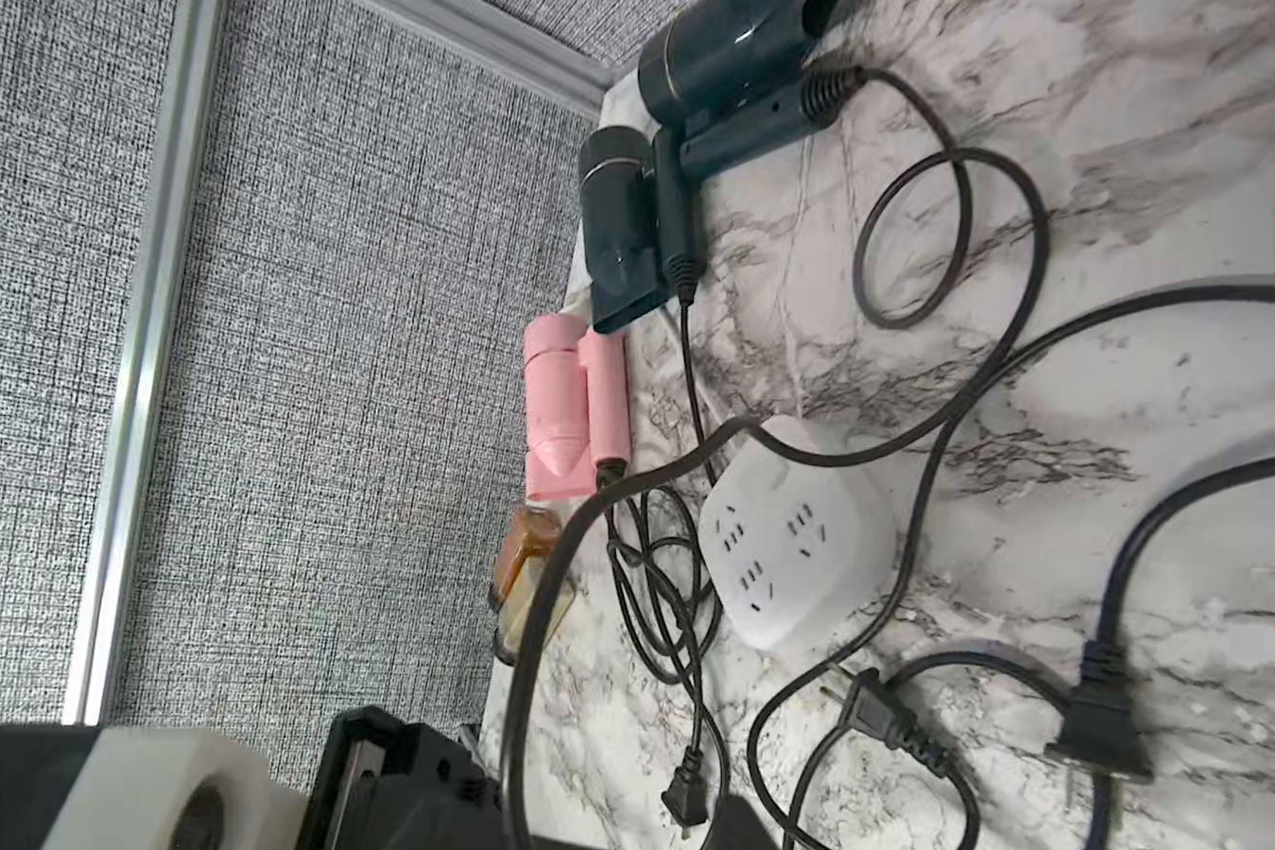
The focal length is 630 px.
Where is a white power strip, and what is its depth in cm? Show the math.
Position in the image: (799, 530)
Edges: (770, 649), (814, 467)
Size in the image = sqrt((814 - 770)^2 + (649 - 467)^2) = 187 px
Physical size: about 9.0 cm
Distance from the camera = focal length * physical size / size in the image = 630 * 9.0 / 187 = 30.3 cm
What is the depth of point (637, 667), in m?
0.482
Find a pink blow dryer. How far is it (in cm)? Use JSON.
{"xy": [578, 432], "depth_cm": 54.4}
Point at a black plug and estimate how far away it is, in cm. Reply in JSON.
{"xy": [1101, 743], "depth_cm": 20.8}
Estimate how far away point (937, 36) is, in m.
0.328
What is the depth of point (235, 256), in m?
0.644
